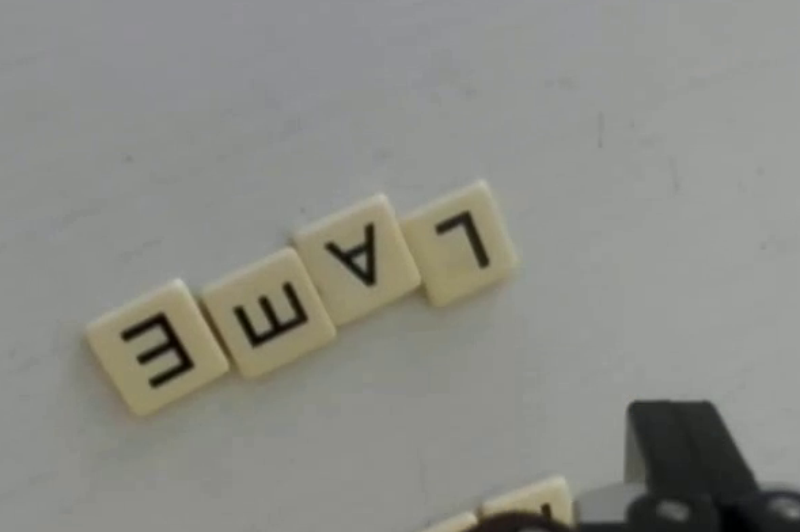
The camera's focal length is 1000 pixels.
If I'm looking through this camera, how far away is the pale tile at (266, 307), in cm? 17.9 centimetres
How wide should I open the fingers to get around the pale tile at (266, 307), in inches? 0.7 inches
